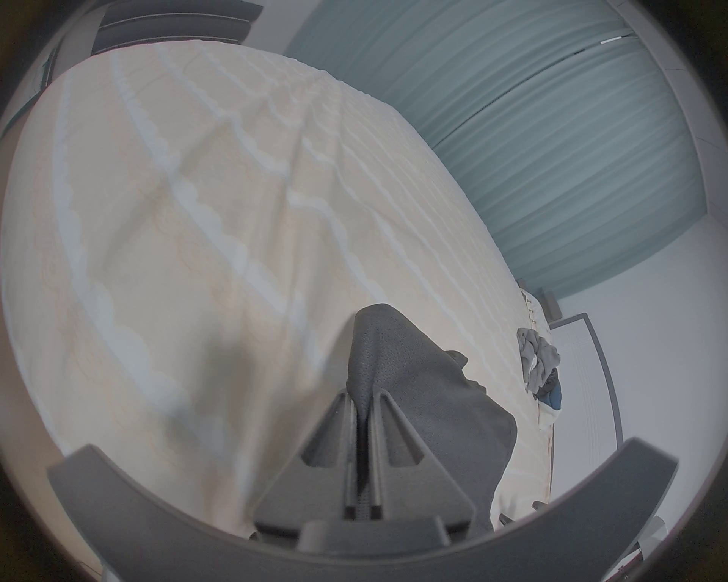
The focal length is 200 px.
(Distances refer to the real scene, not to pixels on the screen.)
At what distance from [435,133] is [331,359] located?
1591mm

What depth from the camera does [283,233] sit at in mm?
129

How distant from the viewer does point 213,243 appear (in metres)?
0.10

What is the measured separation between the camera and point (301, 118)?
0.647ft

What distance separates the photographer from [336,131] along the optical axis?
24.2 centimetres

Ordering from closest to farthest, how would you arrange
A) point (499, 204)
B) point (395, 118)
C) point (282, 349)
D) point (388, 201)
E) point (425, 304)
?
point (282, 349) < point (425, 304) < point (388, 201) < point (395, 118) < point (499, 204)

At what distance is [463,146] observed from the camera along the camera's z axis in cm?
107.4

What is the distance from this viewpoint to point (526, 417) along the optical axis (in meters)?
0.40

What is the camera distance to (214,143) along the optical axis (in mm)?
108

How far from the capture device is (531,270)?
4.428 feet

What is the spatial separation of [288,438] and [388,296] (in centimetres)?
13.4

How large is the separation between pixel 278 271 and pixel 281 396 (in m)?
0.07

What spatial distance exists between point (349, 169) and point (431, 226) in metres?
0.18

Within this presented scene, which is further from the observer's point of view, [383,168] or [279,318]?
[383,168]

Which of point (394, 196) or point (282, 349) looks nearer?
point (282, 349)

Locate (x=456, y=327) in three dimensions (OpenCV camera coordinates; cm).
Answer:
(12.7, 4.9, 24.8)

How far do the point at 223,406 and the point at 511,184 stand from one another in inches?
66.85

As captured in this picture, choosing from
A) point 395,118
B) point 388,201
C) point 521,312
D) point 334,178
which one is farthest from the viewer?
point 521,312

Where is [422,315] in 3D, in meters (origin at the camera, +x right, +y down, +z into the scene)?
(0.064, 0.026, 0.205)

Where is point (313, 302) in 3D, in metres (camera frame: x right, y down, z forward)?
(-0.032, 0.008, 0.126)

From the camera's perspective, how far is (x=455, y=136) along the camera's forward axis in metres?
1.05

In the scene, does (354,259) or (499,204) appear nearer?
(354,259)

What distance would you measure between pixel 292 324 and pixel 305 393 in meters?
0.04
